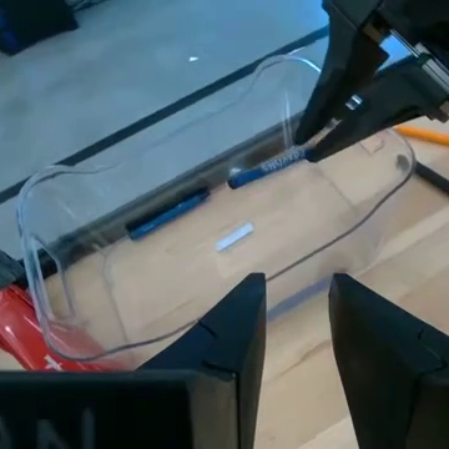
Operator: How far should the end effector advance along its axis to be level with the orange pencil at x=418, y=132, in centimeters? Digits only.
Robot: 31.7
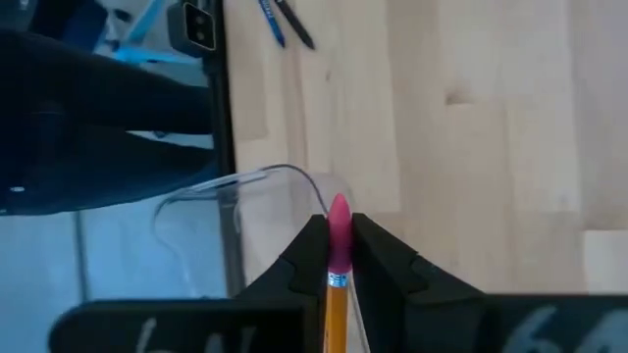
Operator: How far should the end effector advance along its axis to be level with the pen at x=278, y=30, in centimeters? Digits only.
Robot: 28.2
